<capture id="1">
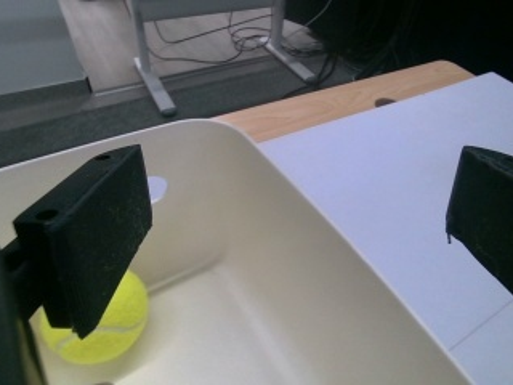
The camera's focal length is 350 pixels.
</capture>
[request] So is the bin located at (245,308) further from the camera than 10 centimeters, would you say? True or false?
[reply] True
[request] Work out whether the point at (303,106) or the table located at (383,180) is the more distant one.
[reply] point at (303,106)
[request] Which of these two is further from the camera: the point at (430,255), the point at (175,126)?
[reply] point at (430,255)
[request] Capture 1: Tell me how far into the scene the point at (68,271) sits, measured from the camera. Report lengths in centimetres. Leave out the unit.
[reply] 6.6
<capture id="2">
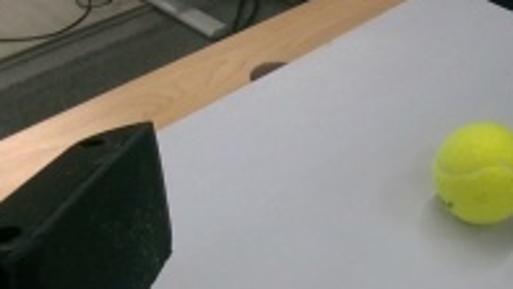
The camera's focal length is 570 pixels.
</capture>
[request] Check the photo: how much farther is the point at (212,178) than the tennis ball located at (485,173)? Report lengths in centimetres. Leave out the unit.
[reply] 9.0
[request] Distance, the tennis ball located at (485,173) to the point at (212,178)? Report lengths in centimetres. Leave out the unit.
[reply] 19.1
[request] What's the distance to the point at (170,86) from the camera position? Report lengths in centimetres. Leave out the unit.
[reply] 54.7
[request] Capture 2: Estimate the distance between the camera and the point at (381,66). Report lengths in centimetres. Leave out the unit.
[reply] 52.3
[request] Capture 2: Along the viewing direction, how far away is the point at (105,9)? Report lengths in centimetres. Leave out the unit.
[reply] 212.9
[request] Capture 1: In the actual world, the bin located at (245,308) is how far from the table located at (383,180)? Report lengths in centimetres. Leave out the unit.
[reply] 23.1
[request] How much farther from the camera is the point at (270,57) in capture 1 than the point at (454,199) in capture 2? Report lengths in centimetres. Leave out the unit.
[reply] 175.9
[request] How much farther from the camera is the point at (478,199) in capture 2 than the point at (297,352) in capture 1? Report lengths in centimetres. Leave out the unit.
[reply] 7.3
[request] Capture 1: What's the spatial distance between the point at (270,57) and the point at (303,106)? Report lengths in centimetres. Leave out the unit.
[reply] 169.7
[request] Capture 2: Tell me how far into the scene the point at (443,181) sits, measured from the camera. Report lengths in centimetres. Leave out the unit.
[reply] 34.6
